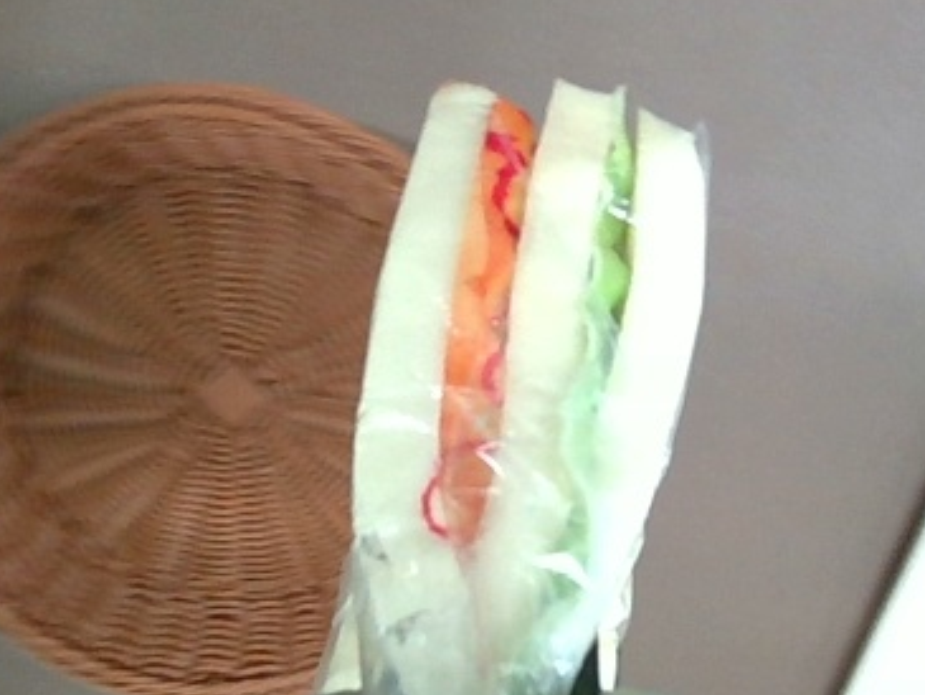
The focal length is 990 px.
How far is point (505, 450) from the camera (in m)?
0.124
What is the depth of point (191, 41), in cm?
46.1
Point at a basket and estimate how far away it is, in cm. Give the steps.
Location: (117, 391)
Edge pixels: (74, 674), (168, 88)
Apparent size = sqrt((168 - 74)^2 + (674 - 88)^2) = 593 px
Physical size: about 27.6 cm
Depth = focal length * physical size / apparent size = 990 * 27.6 / 593 = 46.1 cm
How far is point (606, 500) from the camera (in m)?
0.125
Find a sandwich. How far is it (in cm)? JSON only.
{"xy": [523, 442], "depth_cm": 12.5}
